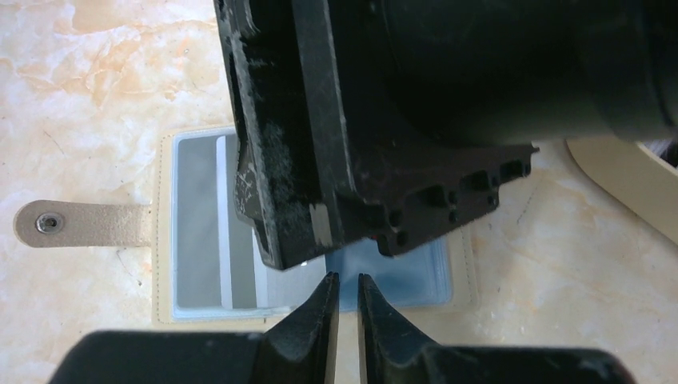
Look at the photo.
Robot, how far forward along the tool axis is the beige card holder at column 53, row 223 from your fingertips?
18 mm
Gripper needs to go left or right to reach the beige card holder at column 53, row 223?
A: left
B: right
A
